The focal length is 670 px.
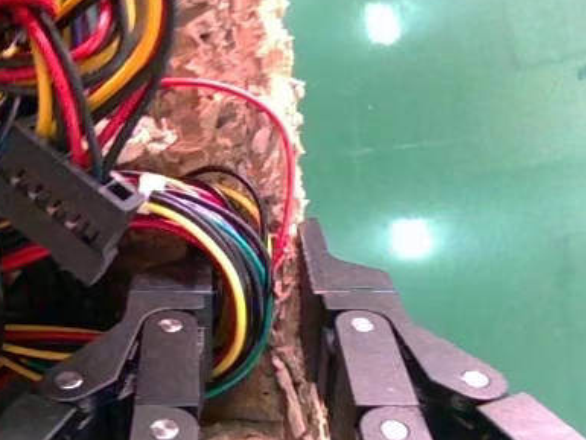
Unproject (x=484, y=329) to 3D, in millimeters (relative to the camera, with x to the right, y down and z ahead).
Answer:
(542, 315, 1974)

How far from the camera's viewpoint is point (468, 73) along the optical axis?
6.854 ft

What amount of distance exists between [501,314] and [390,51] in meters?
0.852

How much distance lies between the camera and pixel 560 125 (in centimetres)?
255.7

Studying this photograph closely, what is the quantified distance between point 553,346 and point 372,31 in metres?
1.208

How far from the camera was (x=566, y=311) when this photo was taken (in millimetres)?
2372

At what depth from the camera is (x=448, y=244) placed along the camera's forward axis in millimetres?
1899

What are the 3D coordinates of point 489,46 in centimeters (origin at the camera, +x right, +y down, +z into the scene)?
(61.9, -55.5, 221.8)

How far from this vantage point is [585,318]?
247.4 cm

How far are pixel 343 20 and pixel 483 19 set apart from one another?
2.348 ft

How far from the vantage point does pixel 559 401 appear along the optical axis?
225.0 centimetres

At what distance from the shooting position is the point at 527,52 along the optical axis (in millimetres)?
2413

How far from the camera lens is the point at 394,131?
1.786 metres

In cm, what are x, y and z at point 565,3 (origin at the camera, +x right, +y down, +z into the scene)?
(105.2, -84.5, 273.9)

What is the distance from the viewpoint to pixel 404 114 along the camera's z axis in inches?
71.84
